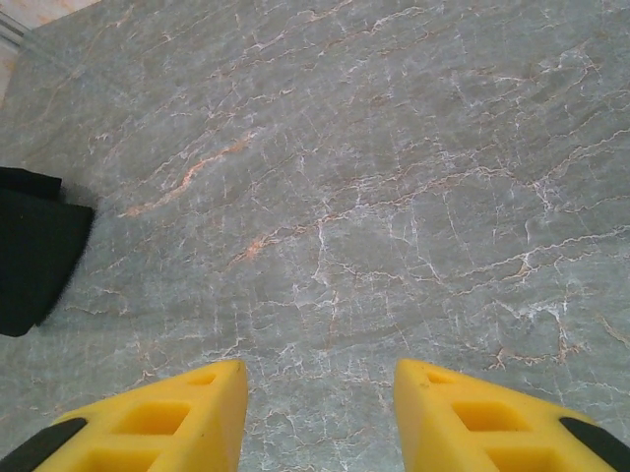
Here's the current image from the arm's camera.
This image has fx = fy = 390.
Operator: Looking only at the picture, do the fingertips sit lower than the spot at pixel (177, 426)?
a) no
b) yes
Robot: a) no
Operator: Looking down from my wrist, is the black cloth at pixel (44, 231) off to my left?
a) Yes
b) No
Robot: a) Yes
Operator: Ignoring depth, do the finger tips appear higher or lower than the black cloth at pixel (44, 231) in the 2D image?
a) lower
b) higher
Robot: a) lower
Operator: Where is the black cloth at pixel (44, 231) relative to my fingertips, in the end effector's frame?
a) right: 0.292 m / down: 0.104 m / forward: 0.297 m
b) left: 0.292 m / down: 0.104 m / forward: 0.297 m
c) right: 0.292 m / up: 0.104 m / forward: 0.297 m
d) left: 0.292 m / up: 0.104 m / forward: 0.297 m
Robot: b) left: 0.292 m / down: 0.104 m / forward: 0.297 m
